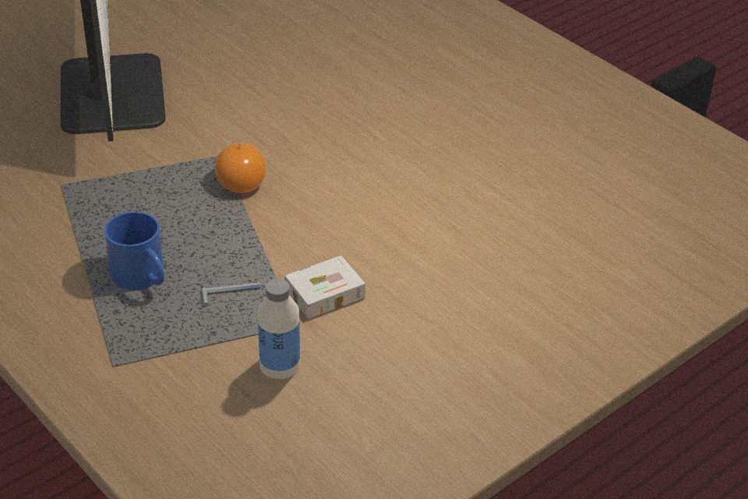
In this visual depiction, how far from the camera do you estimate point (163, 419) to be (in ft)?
5.588

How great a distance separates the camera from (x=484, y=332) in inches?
72.42

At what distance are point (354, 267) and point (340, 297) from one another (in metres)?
0.088

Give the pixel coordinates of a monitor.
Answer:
(127, 83)

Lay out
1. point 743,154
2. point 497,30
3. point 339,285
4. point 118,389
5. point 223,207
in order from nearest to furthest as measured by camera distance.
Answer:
point 118,389
point 339,285
point 223,207
point 743,154
point 497,30

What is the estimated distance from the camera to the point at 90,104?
7.286 feet

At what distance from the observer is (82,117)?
2.193 meters

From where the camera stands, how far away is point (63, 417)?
1.703 meters

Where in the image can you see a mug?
(135,250)

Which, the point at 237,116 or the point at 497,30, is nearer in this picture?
the point at 237,116

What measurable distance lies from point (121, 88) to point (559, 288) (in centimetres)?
83.7

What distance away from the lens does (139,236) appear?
191.8 cm

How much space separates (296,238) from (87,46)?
500 mm

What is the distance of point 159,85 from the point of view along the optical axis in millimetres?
2270

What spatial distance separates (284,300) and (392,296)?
24.2 centimetres

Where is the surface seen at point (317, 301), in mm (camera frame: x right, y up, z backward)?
(-77, -71, -1840)

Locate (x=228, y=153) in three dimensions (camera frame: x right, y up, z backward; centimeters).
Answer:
(-21.9, 14.5, -202.3)

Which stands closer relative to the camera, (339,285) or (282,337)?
(282,337)

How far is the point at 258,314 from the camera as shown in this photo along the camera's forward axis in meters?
1.714
